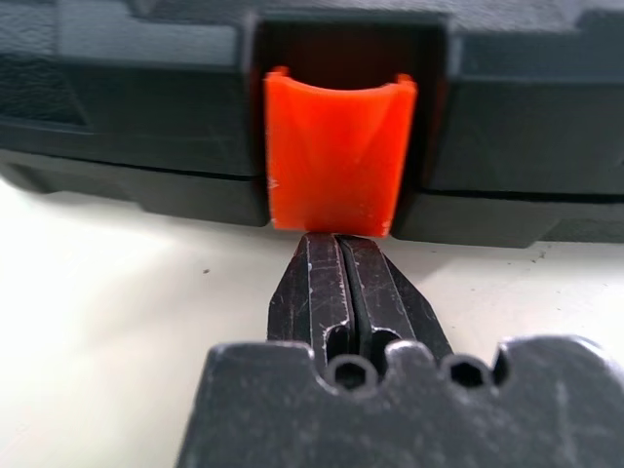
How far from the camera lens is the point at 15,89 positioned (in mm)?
78

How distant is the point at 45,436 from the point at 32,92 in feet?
0.254

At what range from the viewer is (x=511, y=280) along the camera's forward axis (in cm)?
10.5

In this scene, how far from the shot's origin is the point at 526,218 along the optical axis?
9.0 centimetres

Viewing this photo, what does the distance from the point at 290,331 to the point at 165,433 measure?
5.1 cm

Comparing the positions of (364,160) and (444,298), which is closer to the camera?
(364,160)

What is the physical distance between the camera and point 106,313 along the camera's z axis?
105mm

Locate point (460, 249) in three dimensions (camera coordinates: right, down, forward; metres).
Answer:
(0.043, 0.005, 0.109)

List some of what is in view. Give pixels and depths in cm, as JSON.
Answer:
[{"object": "orange latch", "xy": [337, 152], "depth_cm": 7.2}]

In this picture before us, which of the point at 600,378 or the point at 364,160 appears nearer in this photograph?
the point at 600,378

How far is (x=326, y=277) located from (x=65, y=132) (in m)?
0.064

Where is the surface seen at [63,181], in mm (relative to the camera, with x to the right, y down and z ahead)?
(-76, -16, 118)

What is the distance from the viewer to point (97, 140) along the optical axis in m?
0.081

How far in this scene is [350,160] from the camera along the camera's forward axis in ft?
0.241

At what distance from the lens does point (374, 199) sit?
81 millimetres

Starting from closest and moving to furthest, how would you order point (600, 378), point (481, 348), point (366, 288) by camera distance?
point (600, 378) < point (366, 288) < point (481, 348)

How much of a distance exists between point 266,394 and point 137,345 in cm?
6.9

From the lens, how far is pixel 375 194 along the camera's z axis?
3.14 inches
